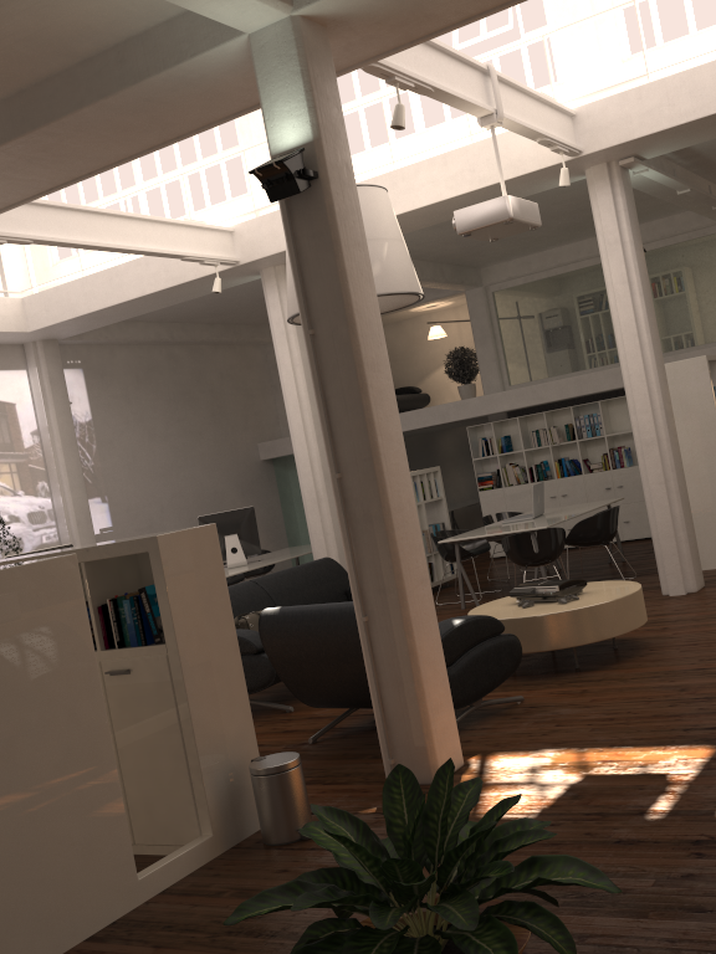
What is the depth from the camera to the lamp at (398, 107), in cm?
851.8
